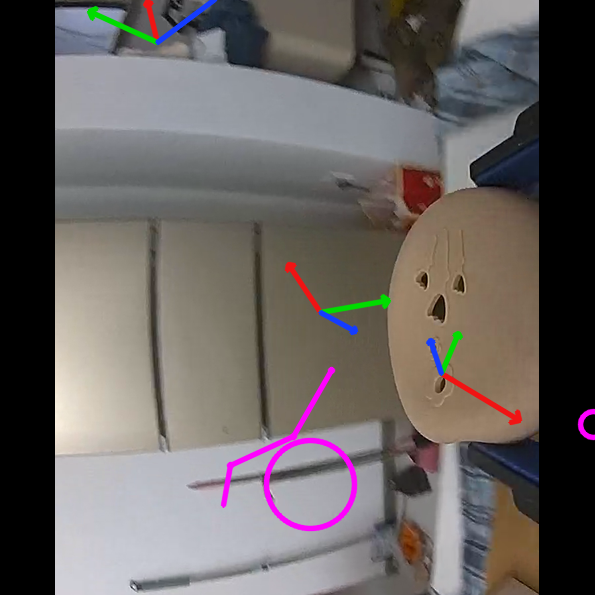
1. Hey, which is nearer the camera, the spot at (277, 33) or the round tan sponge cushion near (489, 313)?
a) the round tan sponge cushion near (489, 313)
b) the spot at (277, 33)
a)
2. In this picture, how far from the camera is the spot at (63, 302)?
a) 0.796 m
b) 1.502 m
a)
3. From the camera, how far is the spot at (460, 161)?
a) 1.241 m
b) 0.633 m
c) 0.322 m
c)
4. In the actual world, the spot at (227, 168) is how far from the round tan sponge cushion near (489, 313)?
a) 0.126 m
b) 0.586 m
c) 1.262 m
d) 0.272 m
c)
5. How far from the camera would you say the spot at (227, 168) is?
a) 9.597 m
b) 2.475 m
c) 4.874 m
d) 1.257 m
d)
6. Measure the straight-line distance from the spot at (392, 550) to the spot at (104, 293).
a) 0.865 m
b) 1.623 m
b)
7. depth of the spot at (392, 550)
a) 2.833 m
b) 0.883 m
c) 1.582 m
c)
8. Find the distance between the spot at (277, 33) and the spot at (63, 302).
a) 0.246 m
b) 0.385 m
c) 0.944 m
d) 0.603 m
c)
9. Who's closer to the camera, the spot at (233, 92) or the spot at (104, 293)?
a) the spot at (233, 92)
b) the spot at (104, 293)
b)
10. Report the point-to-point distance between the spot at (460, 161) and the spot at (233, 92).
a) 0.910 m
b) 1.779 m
a)
